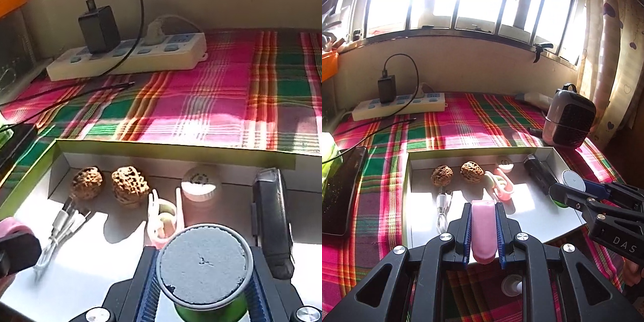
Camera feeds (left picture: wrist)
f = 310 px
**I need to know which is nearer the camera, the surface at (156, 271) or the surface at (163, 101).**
surface at (156, 271)

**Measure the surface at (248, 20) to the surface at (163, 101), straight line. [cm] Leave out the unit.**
24.2

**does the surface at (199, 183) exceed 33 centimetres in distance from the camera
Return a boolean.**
false

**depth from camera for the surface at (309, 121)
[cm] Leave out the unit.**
25.8

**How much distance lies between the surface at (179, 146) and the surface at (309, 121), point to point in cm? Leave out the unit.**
12.7

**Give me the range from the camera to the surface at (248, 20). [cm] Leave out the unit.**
45.5

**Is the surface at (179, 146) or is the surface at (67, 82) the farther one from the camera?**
surface at (67, 82)

